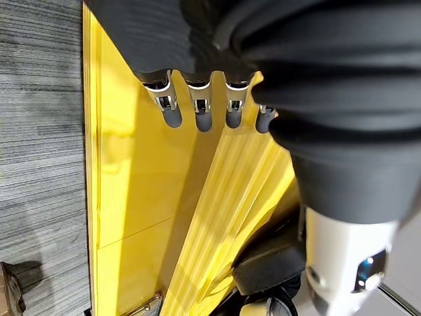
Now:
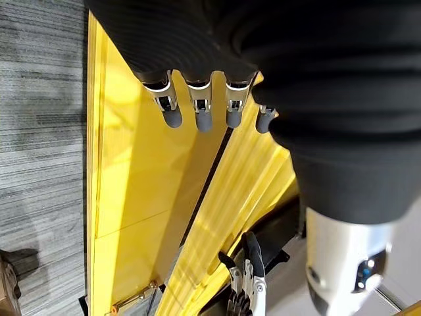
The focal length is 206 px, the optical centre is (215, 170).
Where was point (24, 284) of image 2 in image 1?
[29, 296]
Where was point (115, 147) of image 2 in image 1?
[114, 155]
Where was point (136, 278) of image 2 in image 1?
[141, 288]
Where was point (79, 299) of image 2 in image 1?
[85, 311]
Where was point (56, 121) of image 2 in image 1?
[57, 132]
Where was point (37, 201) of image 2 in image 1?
[39, 212]
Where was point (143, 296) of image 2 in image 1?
[148, 307]
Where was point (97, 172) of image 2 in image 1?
[96, 181]
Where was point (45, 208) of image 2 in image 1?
[48, 219]
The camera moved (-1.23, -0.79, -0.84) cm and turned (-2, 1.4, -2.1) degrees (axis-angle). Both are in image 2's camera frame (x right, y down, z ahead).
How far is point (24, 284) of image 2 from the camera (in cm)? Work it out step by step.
In image 1: (29, 296)
Lens distortion: small
Without the rotation = (29, 296) rotated by (2, -1.4, 2.1) degrees = (19, 282)
Disparity in x = 19 − 24 = -5 px, too small to triangulate
Estimated depth ≈ 77.1 cm
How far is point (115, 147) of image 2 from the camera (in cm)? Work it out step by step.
In image 1: (114, 155)
Lens distortion: small
Without the rotation = (114, 155) rotated by (2, -1.4, 2.1) degrees = (108, 144)
Disparity in x = 108 − 115 = -7 px, too small to triangulate
Estimated depth ≈ 49.3 cm
